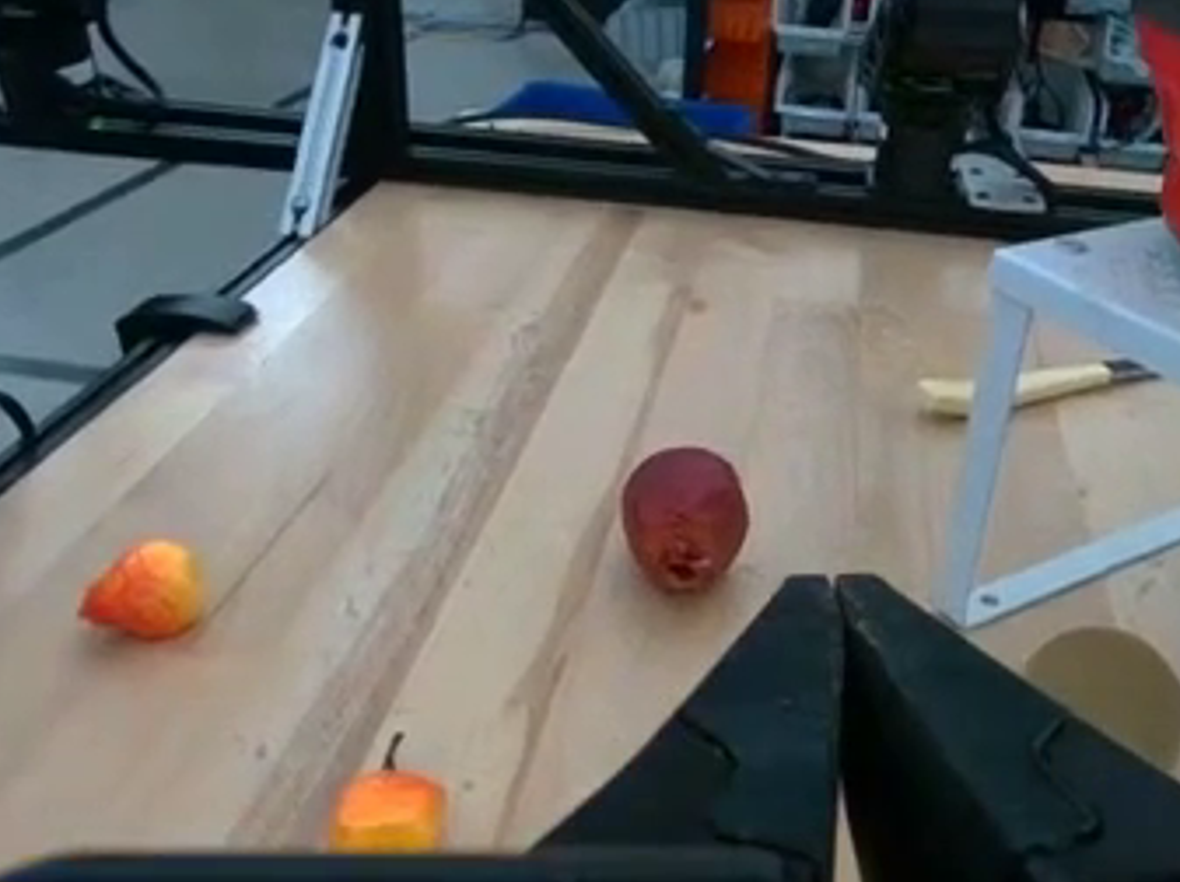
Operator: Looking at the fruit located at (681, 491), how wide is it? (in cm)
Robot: 4.4
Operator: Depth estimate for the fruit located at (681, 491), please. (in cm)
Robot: 38.9
